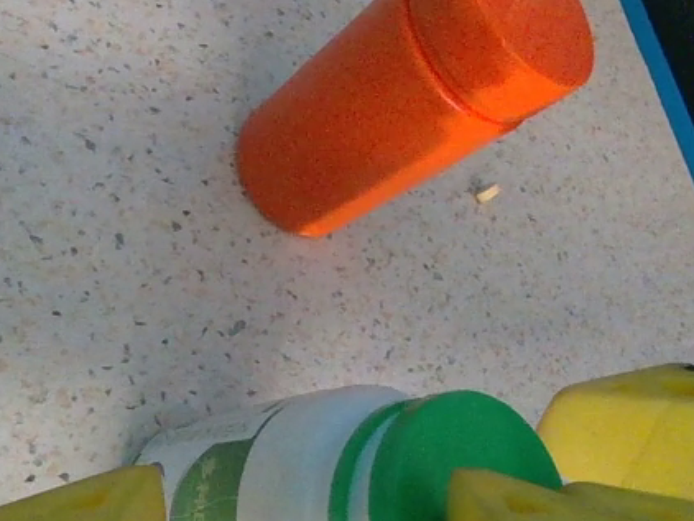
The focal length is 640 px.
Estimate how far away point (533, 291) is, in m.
0.306
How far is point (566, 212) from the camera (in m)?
0.344
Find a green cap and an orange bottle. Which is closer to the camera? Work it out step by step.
Green cap: pixel (448, 433), depth ≈ 10.0 cm
Orange bottle: pixel (477, 40), depth ≈ 14.8 cm
Depths: 10.0 < 14.8
Closer: green cap
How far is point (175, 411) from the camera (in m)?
0.190
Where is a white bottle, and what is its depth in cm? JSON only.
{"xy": [305, 500], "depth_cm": 10.6}
